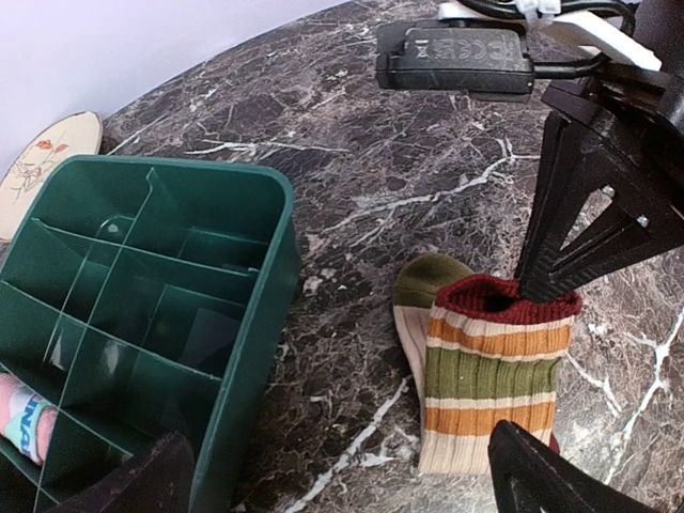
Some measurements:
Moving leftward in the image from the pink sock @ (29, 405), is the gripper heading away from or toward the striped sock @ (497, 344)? Away from
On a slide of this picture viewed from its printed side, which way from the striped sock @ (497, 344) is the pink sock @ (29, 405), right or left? Left
